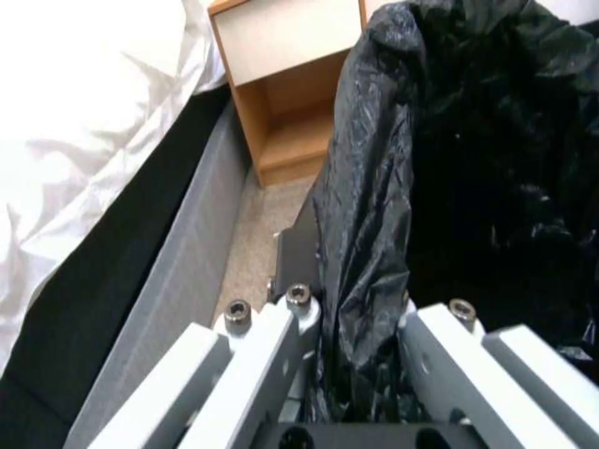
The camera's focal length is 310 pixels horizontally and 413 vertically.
Measured from the camera, the surface at (108, 327) is 0.503 m away.
Measured from the camera, the surface at (376, 214) is 0.102 m away.
Measured from the camera, the surface at (85, 116) is 0.431 m away.
Measured from the camera, the surface at (24, 353) is 0.384 m away.
Measured from the camera, the surface at (491, 77) is 0.147 m away.
